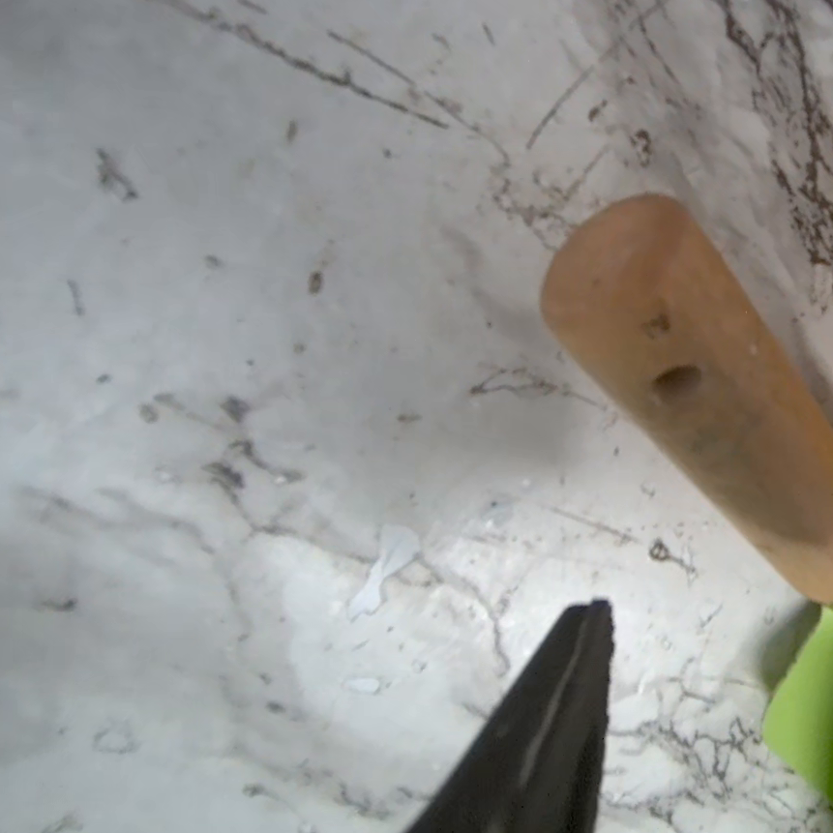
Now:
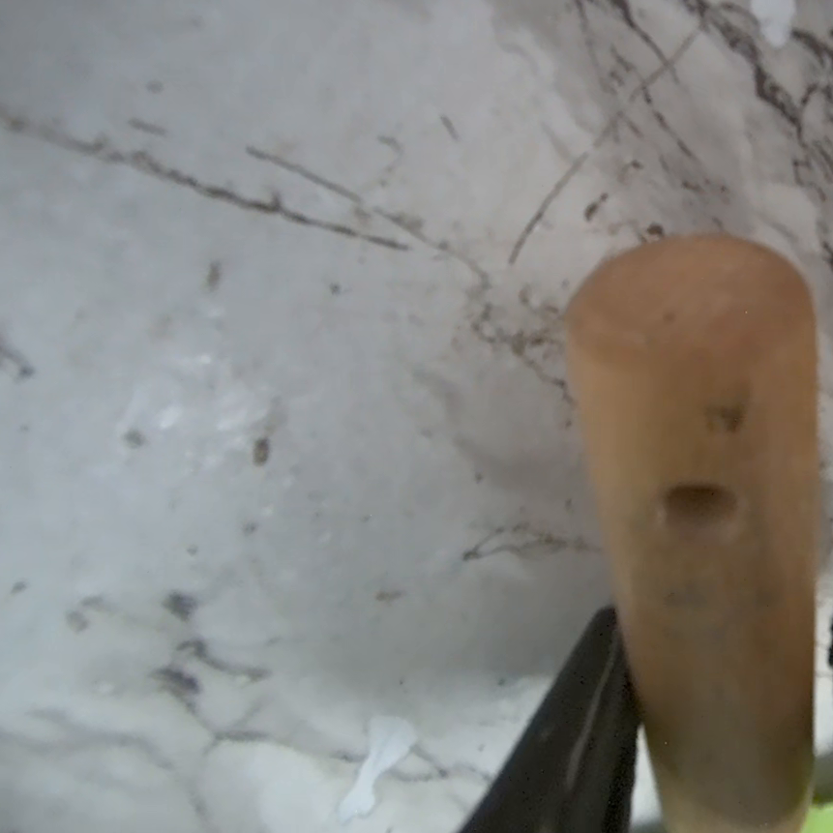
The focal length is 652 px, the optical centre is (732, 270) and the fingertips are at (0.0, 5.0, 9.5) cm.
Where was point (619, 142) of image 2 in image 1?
[619, 61]
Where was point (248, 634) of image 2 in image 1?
[289, 440]
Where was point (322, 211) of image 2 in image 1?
[383, 89]
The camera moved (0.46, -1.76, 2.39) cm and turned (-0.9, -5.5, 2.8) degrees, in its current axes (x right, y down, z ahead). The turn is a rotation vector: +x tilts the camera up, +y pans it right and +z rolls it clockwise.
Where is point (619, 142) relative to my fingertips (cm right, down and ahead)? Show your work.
Match in image 1: (619, 61)
Lens distortion: small, but non-square pixels can throw off triangulation
Depth ≈ 8.3 cm
Right of the camera = (x − centre x) × depth ÷ focal length = (619 − 732) × 8.3 ÷ 652 = -1.4 cm
Down from the camera = (y − centre y) × depth ÷ focal length = (142 − 270) × 8.3 ÷ 652 = -1.6 cm
From the fingertips = (right, down, depth) − fingertips = (-1.4, -1.6, 8.3) − (0.0, 5.0, 9.5) = (-1.4, -6.6, -1.2) cm
Between the fingers? no
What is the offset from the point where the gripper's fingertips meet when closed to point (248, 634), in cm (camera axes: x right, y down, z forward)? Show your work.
Match in image 1: (289, 440)
Lens distortion: small
With the camera's turn undone = (289, 440) rotated by (0.9, 5.5, -2.8) degrees = (384, 438)
Disparity in y = 438 − 634 = -196 px
Pixels from centre = 438 − 270 = 168 px
Depth = (focal length × move down − pixels from centre × move ahead) ÷ disparity = (652 × (-1.76) − 168 × 2.39) ÷ (-196) = (-1147.52 − 401.52) ÷ (-196) = -1549.04 ÷ (-196) = 7.9 cm
Right of the camera ≈ -5.9 cm
Down from the camera ≈ 4.1 cm
From the fingertips = (right, down, depth) − fingertips = (-5.9, 4.1, 7.9) − (0.0, 5.0, 9.5) = (-5.9, -0.9, -1.6) cm
Between the fingers? no
